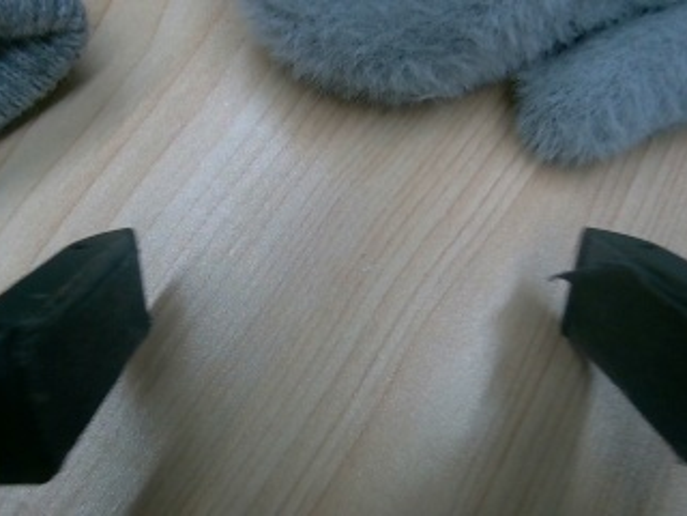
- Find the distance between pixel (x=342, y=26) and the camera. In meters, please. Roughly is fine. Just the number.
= 0.10
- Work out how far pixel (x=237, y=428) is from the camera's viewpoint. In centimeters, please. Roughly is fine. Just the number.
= 9
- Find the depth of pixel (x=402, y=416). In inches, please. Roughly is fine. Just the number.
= 4
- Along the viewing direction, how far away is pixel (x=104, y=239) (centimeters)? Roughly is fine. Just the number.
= 8
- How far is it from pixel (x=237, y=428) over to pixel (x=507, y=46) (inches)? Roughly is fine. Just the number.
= 4
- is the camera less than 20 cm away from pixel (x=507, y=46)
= yes
